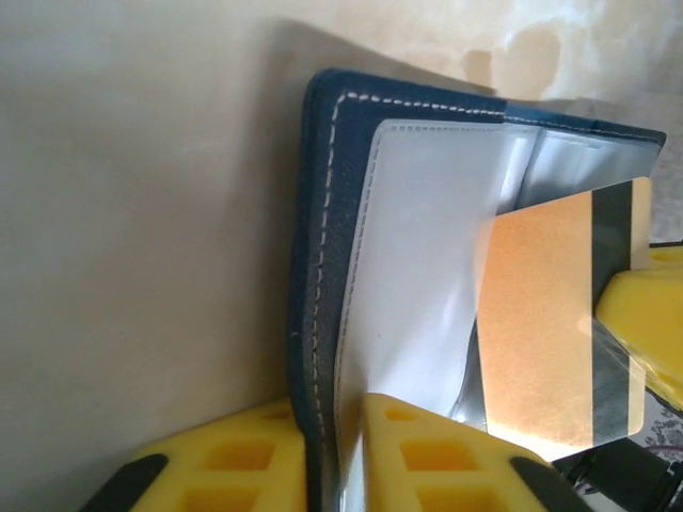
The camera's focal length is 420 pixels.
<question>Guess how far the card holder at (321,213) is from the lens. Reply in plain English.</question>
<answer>Estimated at 6.1 cm.</answer>
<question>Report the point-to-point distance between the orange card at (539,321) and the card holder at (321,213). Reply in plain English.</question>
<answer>That's roughly 8.6 cm.</answer>
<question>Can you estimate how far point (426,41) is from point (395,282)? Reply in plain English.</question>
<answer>Just about 4.5 cm.</answer>
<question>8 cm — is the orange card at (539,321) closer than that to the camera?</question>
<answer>no</answer>
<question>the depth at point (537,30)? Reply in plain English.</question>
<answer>The camera is 9.4 cm from point (537,30).</answer>
